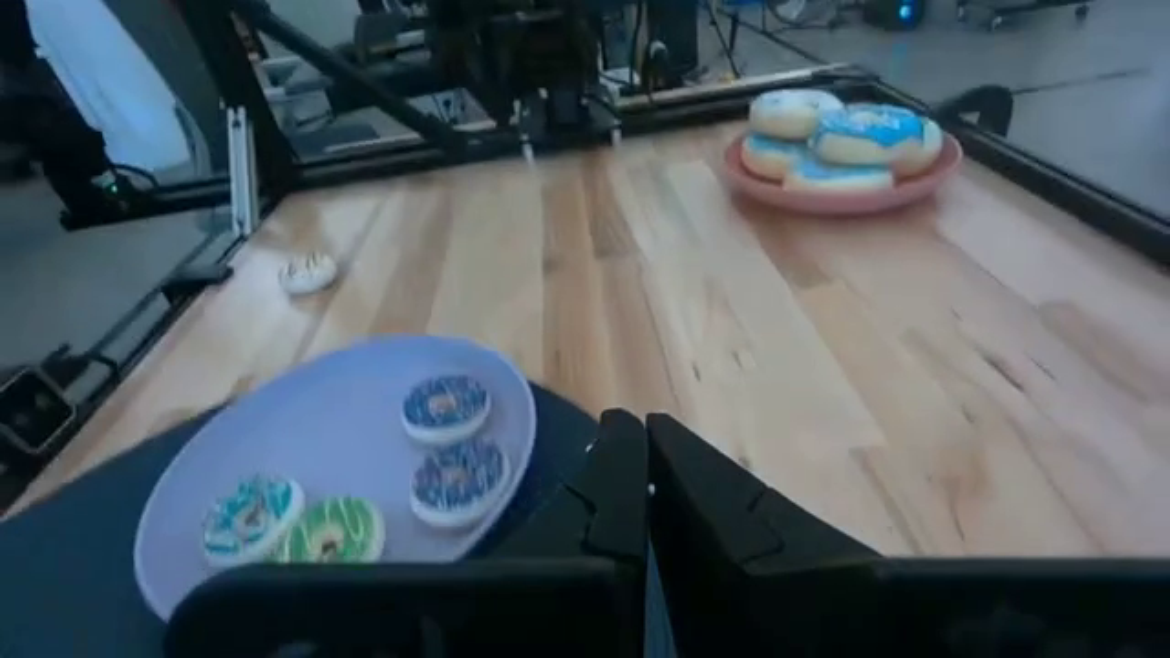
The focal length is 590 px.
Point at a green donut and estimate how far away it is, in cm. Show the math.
Pixel: (339, 530)
Opposite edges: (289, 530), (382, 530)
Size in pixels = 382 - 289 = 93 px
Actual size ~ 4.4 cm
Depth = focal length * actual size / size in pixels = 590 * 4.4 / 93 = 27.9 cm
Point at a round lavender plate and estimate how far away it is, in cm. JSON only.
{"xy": [311, 430], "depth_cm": 34.8}
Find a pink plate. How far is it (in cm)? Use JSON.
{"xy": [916, 189], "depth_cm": 46.1}
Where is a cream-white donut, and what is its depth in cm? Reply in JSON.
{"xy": [790, 108], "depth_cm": 51.4}
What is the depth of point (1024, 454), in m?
0.277
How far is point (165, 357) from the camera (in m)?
0.455
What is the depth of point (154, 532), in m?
0.276
